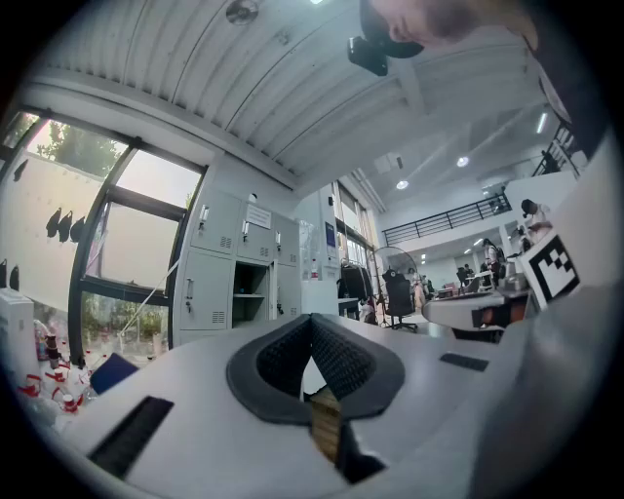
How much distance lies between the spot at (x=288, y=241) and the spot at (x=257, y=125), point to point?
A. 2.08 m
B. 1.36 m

B

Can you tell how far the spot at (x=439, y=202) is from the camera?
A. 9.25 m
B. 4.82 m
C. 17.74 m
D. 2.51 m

B

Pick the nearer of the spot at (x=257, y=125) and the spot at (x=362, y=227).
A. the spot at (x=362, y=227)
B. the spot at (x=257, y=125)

B

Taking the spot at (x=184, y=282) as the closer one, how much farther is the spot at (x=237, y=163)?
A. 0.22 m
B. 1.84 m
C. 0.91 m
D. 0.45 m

C

